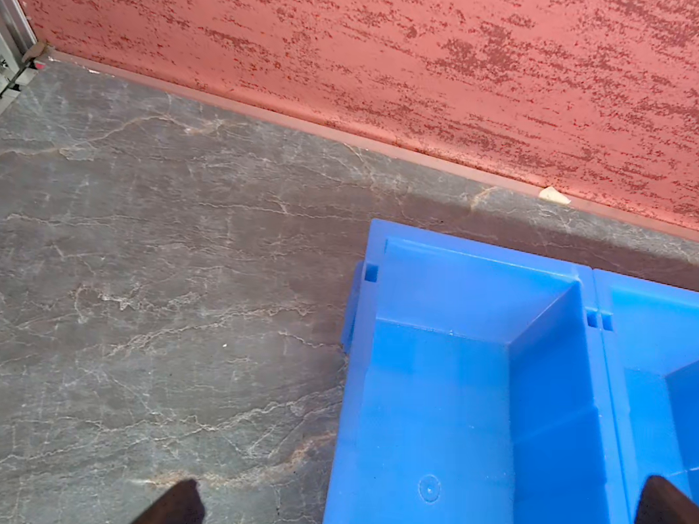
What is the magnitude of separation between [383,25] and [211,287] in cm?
24.9

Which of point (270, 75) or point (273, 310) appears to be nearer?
point (273, 310)

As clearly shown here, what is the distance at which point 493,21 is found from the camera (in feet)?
1.14

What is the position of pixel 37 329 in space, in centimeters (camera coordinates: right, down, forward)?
(-20.7, 4.2, 34.0)

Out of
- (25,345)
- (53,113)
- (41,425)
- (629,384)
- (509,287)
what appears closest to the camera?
(509,287)

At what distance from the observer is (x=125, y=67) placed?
49.1cm

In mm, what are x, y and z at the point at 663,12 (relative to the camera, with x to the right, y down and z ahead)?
(243, -181, 305)

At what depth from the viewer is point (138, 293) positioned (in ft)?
1.18

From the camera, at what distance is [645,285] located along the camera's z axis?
27.4 cm

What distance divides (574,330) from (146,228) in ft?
1.09

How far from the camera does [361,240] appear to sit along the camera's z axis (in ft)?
1.32

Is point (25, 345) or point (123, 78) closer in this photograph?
point (25, 345)

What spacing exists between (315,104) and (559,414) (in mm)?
360

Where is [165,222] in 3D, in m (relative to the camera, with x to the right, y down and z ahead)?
(-0.145, -0.031, 0.390)

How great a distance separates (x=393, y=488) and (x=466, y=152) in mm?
322

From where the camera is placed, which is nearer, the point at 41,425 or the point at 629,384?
the point at 41,425

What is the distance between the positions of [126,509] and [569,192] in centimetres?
47.9

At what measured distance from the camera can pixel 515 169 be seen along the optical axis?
47.2cm

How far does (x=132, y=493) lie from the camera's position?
29.8cm

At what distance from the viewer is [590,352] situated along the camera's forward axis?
0.25 metres

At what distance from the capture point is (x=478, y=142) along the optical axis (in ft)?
1.50

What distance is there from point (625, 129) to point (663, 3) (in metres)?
0.12

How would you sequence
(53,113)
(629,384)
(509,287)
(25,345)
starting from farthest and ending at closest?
(53,113) → (629,384) → (25,345) → (509,287)
